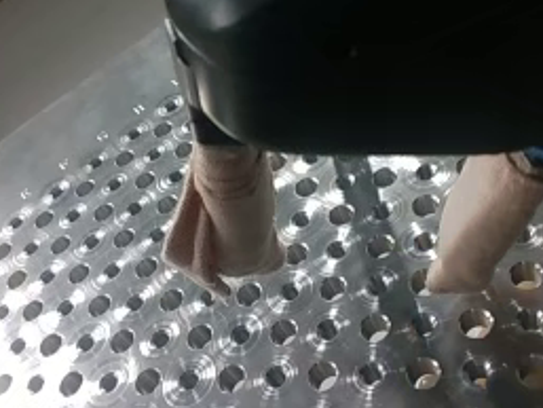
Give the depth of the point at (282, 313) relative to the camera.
19.6 cm

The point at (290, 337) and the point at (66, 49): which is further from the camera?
The point at (66, 49)

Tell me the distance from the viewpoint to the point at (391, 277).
18.9 cm

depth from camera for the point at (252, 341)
19.4 cm

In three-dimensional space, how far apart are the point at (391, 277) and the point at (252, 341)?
4.6 cm

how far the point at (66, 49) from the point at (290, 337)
184.1 cm

